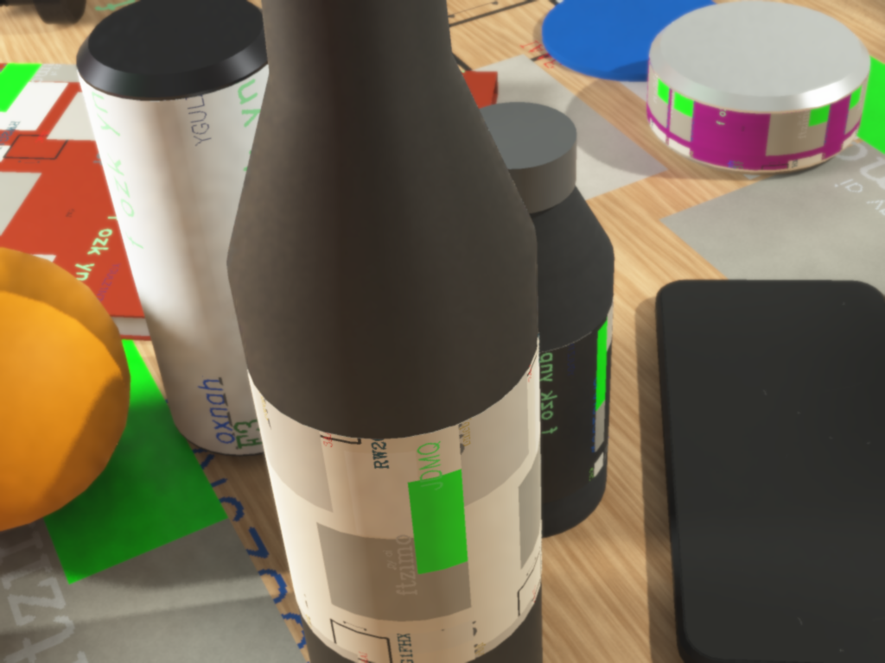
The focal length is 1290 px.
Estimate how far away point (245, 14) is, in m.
0.335
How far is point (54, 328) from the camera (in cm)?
34.9
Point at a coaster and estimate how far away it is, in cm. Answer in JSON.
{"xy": [610, 34], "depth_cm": 58.3}
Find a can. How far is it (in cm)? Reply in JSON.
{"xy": [756, 87], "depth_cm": 48.2}
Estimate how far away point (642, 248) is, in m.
0.469
